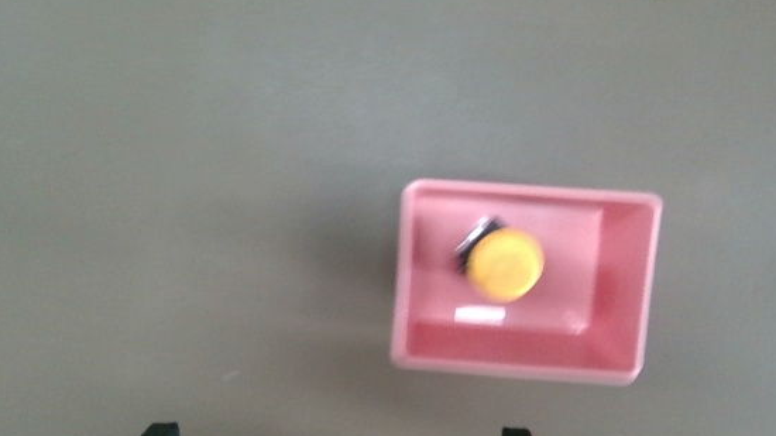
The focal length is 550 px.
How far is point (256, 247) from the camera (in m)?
0.39
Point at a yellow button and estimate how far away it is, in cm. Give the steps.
Pixel: (505, 263)
Edges: (479, 291), (532, 237)
Size in pixels = √((532 - 479)² + (291 - 237)²) = 76 px
True size ≈ 4.2 cm
Distance = focal length × true size / size in pixels = 550 × 4.2 / 76 = 30.4 cm
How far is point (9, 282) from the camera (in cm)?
40.4
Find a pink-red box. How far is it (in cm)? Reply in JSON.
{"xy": [624, 282], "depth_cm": 34.4}
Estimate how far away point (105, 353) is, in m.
0.41
